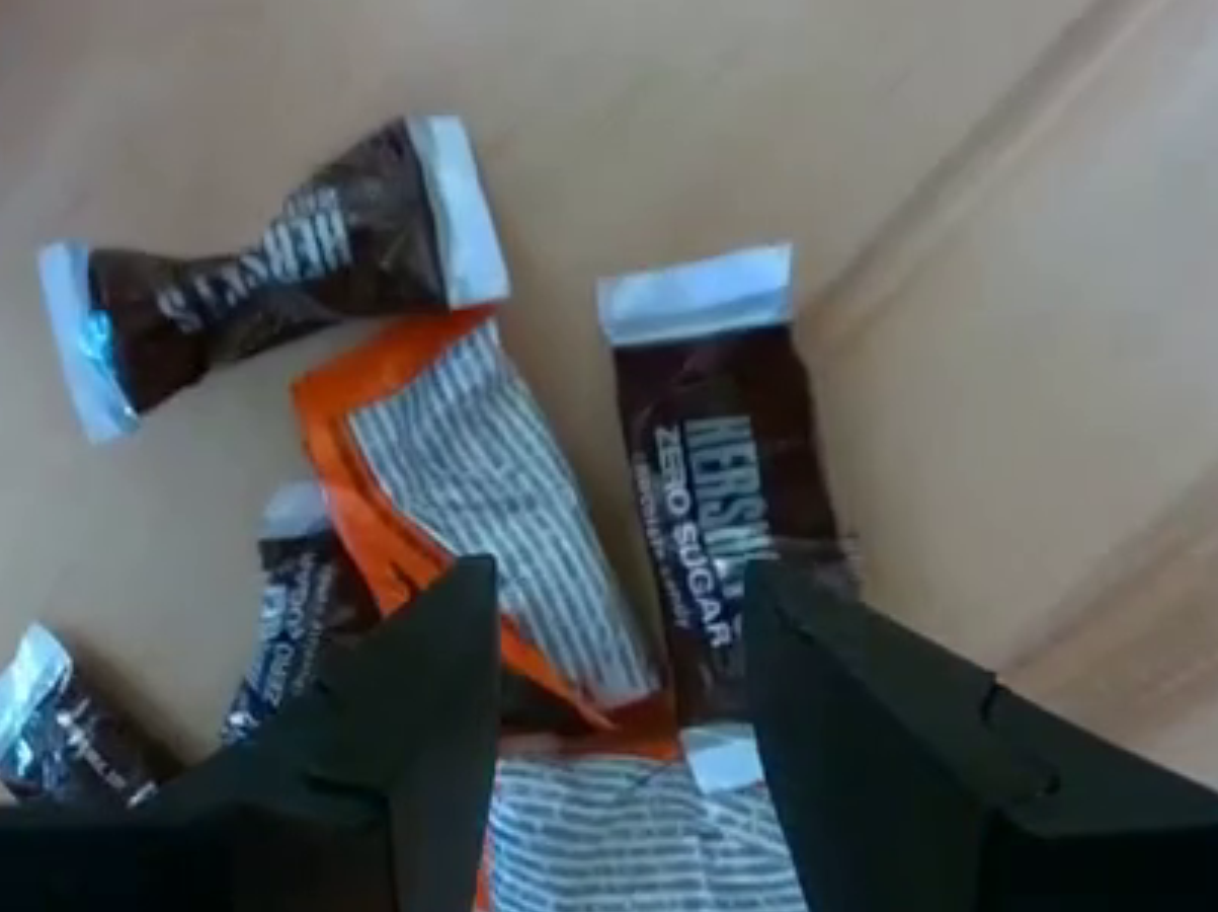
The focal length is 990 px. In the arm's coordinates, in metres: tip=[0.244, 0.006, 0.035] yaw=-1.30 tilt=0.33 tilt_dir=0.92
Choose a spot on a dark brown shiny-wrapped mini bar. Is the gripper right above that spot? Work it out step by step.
Dark brown shiny-wrapped mini bar: pixel (381, 238)
Going straight down, the gripper lands at: (654, 535)
Error right in the picture ≈ -0.041 m
Error up in the picture ≈ 0.044 m
Picture right, in the arm's axes = (cos(yaw), sin(yaw)) = (cos(-1.30), sin(-1.30)) = (0.267, -0.964)
Picture up, in the arm's axes = (-sin(yaw), cos(yaw)) = (0.964, 0.267)
Move = error right × picture right + error up × picture up = -0.041 × (0.267, -0.964) + 0.044 × (0.964, 0.267) = (0.031, 0.051) m
New position = tip + move = (0.244, 0.006) + (0.031, 0.051) = (0.275, 0.057) m
Distance to move = √(0.031² + 0.051²) = 0.060 m
Lined up (within 0.02 m)? 0.060 ≥ 0.02, so no
